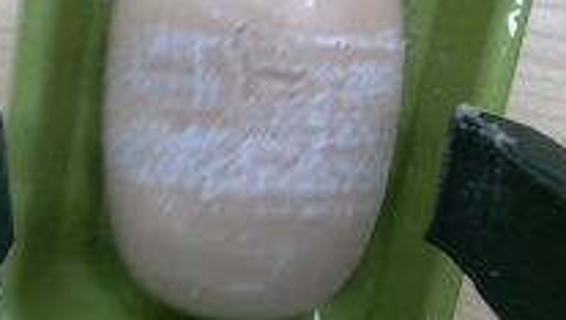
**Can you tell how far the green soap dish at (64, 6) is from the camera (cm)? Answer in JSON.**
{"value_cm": 10.5}

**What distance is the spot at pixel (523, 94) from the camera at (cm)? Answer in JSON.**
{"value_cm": 15.6}

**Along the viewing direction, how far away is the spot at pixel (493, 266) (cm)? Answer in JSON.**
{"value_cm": 8.3}

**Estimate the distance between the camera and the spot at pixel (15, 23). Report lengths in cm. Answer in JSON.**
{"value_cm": 13.2}

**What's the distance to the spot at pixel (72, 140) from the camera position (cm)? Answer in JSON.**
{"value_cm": 11.9}

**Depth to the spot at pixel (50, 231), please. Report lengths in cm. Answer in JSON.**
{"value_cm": 11.5}

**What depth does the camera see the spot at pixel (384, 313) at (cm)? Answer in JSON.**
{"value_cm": 13.4}

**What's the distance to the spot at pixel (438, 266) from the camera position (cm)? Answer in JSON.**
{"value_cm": 12.3}

